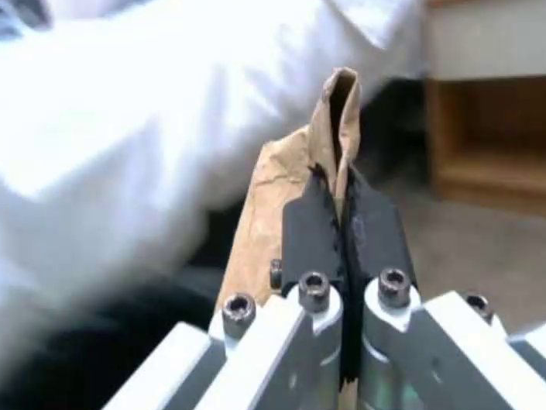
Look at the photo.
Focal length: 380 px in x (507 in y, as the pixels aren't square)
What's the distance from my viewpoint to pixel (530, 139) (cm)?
105.1 centimetres

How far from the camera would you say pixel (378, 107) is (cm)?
98.0 centimetres

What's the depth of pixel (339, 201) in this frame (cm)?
12.3 centimetres

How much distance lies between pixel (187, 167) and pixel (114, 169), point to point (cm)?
9.5 centimetres

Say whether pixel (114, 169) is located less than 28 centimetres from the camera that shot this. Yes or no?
no

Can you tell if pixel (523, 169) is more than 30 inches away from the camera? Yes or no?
yes

